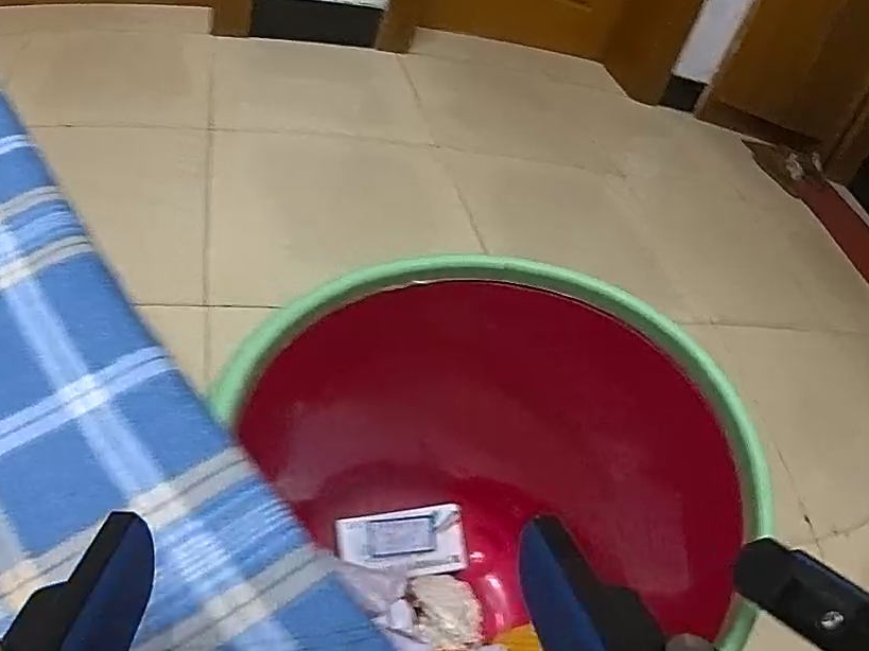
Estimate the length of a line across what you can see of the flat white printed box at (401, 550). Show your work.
Physical size ~ 4.7 cm
Edge pixels: (396, 511), (405, 575)
Apparent size = sqrt((405 - 396)**2 + (575 - 511)**2) = 65 px
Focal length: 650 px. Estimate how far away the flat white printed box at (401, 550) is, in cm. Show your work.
Distance from the camera = focal length * physical size / apparent size = 650 * 4.7 / 65 = 47.0 cm
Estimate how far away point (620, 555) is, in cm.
34.2
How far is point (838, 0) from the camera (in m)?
1.495
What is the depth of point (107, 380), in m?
0.205
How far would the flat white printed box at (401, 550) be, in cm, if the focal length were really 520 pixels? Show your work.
Distance from the camera = focal length * physical size / apparent size = 520 * 4.7 / 65 = 37.6 cm
